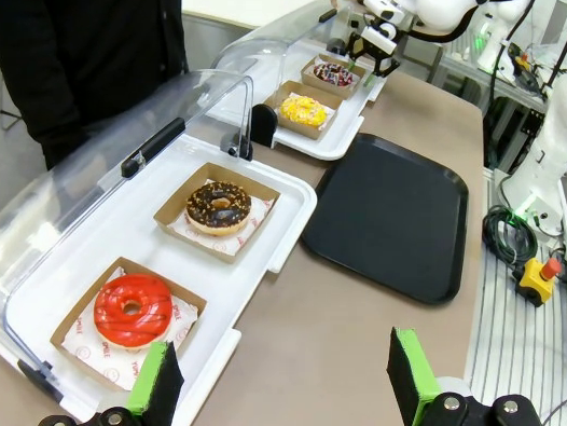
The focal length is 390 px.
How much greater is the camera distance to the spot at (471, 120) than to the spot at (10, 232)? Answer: Depth difference is 637 mm.
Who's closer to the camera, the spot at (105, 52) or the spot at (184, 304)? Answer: The spot at (184, 304) is the nearer one.
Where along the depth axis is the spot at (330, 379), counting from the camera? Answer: 421 mm or so.
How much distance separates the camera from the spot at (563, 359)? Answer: It's roughly 567 mm from the lens.
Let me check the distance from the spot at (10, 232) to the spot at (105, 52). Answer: I'd say 377 mm.
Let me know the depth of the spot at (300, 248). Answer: 548 mm or so.
